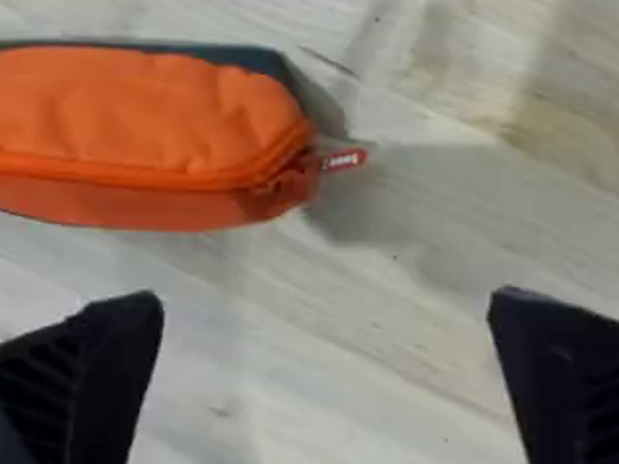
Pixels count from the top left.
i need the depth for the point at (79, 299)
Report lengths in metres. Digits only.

0.418

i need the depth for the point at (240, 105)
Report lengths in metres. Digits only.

0.304

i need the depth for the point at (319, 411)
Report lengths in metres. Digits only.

0.403

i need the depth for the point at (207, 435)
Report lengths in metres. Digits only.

0.425

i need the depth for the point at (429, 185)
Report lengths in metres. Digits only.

0.351

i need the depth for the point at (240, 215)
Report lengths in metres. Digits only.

0.307

